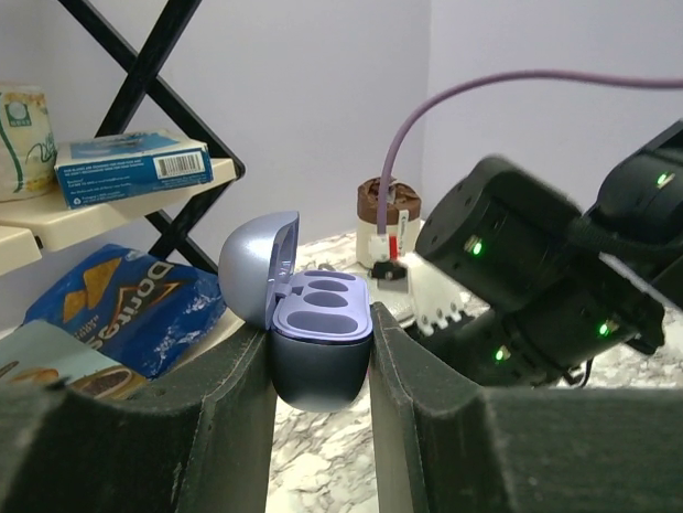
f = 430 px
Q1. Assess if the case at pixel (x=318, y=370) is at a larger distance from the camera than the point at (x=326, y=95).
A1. no

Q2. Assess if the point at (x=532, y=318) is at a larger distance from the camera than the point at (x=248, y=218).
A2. no

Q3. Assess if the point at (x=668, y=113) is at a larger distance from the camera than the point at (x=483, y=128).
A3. no

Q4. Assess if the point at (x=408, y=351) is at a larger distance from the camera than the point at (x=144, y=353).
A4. no

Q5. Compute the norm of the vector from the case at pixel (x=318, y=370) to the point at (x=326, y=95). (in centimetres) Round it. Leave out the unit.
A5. 76

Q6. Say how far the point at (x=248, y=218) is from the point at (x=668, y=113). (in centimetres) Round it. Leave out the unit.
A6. 67

